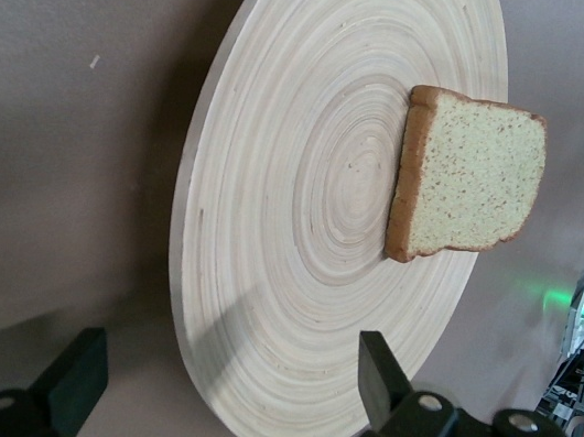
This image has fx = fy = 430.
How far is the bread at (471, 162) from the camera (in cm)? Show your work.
Real size ≈ 10.5 cm
Endpoints: (456, 249), (482, 100)
Size in pixels = √((482 − 456)² + (249 − 100)²) = 151 px
Distance from the camera = focal length × real size / size in pixels = 430 × 10.5 / 151 = 29.9 cm
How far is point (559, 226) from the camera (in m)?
0.751
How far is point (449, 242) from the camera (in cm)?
30.0
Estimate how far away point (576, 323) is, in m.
1.033
